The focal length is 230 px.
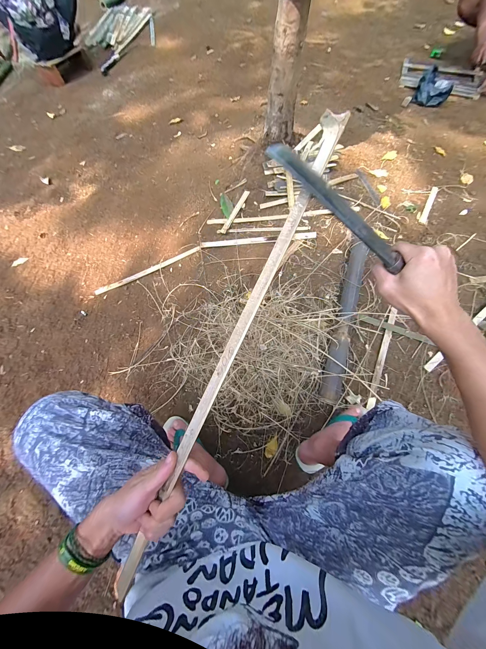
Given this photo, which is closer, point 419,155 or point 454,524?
point 454,524

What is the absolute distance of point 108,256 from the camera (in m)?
1.056

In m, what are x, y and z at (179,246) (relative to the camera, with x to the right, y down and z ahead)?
(-0.283, -0.350, 1.041)

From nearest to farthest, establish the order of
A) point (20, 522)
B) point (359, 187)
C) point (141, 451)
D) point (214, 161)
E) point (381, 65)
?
point (141, 451)
point (20, 522)
point (359, 187)
point (214, 161)
point (381, 65)

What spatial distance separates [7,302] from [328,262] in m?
1.383

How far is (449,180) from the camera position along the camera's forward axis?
117.8cm

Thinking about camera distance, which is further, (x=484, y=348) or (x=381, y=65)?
(x=381, y=65)

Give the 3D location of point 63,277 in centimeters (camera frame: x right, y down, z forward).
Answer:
(-80.0, -20.8, 103.6)

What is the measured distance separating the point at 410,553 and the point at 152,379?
0.764 m

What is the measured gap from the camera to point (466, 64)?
5.468 ft

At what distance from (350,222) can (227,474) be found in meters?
0.726

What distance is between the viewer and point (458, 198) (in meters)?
1.127

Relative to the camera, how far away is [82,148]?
4.672 feet

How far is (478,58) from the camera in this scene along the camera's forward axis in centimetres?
152.2

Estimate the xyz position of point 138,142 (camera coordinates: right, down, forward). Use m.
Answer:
(-0.629, -1.088, 1.394)

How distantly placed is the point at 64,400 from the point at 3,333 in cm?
85.3

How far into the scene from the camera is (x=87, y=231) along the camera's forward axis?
1.135m

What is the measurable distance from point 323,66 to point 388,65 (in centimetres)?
46.7

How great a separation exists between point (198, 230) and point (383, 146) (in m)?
1.115

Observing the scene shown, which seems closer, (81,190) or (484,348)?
(484,348)

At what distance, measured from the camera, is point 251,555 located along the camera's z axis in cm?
33.2

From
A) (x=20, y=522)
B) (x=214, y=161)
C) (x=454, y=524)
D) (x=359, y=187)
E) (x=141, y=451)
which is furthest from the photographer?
(x=214, y=161)

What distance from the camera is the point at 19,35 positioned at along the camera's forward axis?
1.554 metres
